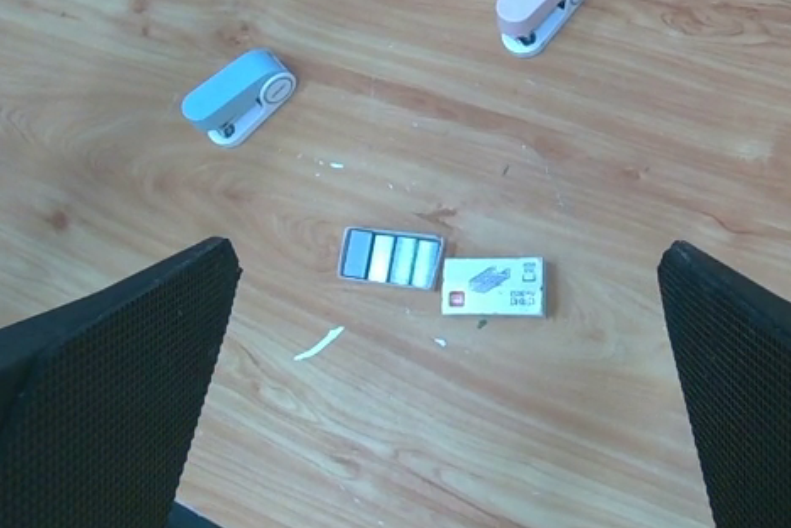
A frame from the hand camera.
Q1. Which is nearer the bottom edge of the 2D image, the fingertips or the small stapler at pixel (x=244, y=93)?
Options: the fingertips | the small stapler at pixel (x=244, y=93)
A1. the fingertips

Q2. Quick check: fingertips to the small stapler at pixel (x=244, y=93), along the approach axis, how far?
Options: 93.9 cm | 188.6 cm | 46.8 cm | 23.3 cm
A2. 23.3 cm

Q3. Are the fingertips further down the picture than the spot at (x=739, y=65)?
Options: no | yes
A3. yes

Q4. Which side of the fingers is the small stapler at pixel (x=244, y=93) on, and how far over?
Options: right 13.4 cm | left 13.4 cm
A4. left 13.4 cm

